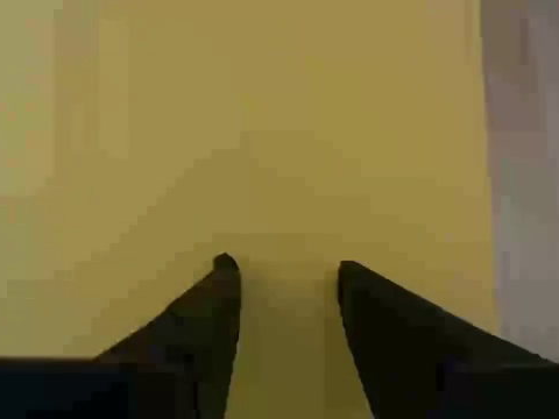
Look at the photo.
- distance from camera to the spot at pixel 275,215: 11 centimetres.
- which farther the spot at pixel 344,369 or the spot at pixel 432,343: The spot at pixel 344,369.
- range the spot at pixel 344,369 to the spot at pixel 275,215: 4 centimetres.
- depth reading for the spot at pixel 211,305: 7 centimetres.
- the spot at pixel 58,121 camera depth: 11 centimetres.
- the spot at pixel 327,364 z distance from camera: 10 centimetres.
